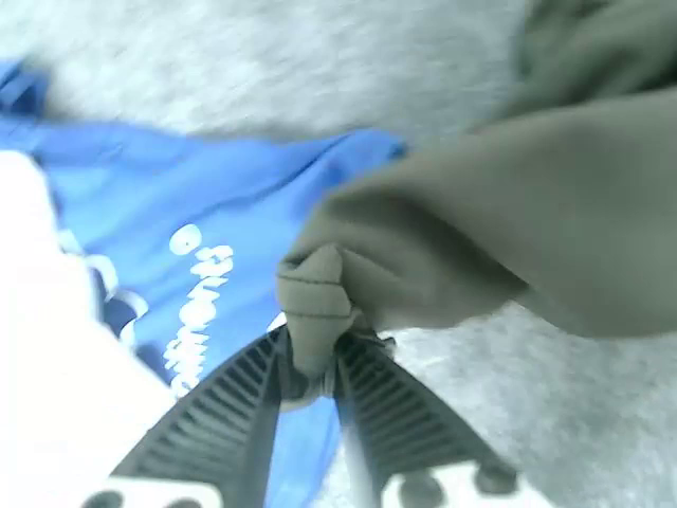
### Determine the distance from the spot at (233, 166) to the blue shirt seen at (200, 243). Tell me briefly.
approx 0.041 m

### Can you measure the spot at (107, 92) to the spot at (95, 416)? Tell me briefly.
Straight line: 0.169 m.

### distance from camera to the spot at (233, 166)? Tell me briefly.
About 0.212 m.

